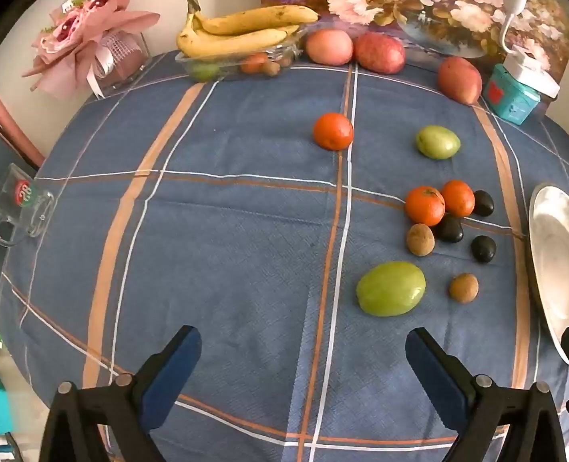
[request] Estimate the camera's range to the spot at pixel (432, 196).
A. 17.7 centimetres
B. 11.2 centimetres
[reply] A. 17.7 centimetres
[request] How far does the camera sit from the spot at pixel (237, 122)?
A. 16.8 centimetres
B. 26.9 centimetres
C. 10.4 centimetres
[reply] B. 26.9 centimetres
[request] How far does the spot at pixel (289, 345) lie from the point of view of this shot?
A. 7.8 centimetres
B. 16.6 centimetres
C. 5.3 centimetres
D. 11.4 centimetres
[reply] B. 16.6 centimetres
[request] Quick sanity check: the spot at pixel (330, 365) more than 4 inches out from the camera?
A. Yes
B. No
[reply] A. Yes
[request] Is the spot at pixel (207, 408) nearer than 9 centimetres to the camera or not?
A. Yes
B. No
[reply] B. No
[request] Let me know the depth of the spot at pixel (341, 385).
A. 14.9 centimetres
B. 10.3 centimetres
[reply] A. 14.9 centimetres
